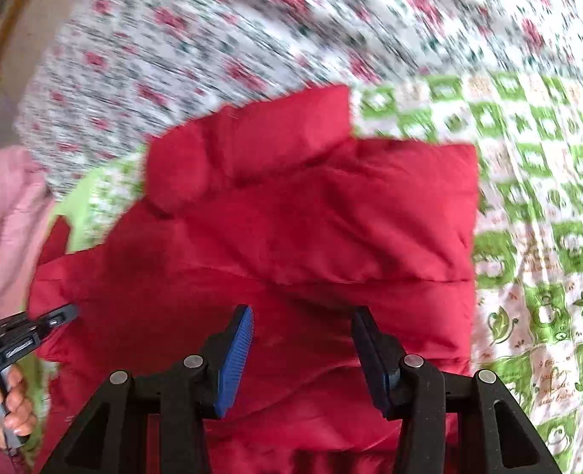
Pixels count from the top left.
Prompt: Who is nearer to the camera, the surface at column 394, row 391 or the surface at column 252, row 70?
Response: The surface at column 394, row 391

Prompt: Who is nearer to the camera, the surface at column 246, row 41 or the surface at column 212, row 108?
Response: The surface at column 246, row 41

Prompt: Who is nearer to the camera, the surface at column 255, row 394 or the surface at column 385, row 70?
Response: The surface at column 255, row 394

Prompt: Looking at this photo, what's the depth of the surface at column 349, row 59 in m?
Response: 0.249m

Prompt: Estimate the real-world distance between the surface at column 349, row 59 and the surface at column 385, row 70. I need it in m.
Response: 0.044m

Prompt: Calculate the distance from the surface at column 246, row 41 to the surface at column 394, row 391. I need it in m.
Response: 0.333m

